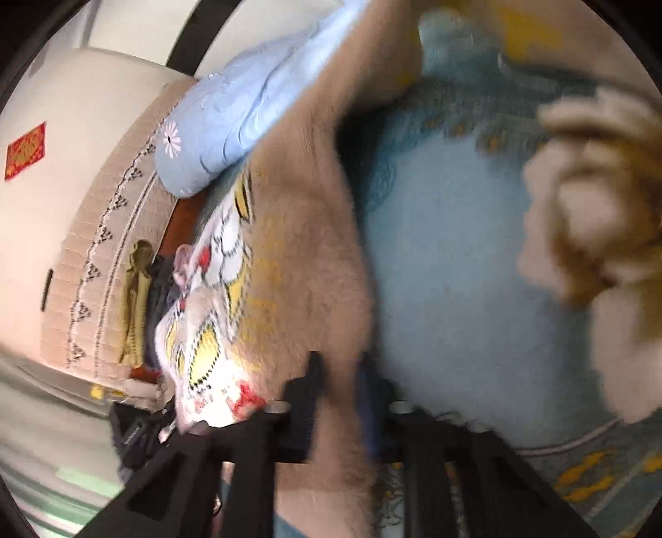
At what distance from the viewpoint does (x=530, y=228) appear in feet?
0.250

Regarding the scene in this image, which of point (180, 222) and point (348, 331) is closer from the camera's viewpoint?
point (348, 331)

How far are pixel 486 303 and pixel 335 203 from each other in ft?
0.321

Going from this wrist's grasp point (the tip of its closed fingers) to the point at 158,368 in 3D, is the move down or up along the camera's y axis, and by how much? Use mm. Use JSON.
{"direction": "down", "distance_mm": 158}

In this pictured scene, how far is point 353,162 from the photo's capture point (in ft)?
0.604

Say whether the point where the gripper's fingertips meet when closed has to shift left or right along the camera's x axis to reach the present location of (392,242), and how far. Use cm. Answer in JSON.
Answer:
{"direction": "right", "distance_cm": 2.9}

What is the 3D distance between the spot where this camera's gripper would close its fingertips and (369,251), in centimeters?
6.4

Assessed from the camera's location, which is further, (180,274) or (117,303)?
(117,303)

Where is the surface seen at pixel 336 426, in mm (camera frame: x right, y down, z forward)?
(0, 59, 101)

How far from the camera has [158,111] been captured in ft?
2.844

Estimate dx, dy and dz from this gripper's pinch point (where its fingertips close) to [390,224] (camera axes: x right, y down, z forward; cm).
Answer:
(2.9, -7.4, 0.7)

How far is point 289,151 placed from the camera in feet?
0.464

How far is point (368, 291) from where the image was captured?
131mm

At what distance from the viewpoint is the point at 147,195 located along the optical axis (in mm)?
817

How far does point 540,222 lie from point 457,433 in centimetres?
8.3

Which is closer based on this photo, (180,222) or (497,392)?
(497,392)

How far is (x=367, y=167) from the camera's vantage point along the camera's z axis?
0.549 feet

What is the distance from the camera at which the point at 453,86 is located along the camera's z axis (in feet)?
0.400

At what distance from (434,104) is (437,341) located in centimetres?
15.7

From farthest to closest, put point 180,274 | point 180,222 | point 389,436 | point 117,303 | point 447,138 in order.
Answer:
point 180,222 → point 117,303 → point 180,274 → point 447,138 → point 389,436

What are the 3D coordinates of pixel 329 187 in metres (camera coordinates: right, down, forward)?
(-0.004, -0.062, 0.142)

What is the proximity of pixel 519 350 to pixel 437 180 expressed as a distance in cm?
9.3

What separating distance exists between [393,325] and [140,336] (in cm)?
58.1

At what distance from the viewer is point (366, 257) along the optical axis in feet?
0.473

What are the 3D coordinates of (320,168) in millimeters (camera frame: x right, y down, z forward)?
(-10, -75, 141)

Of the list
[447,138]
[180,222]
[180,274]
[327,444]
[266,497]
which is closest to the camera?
[266,497]

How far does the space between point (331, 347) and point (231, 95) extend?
80.6 cm
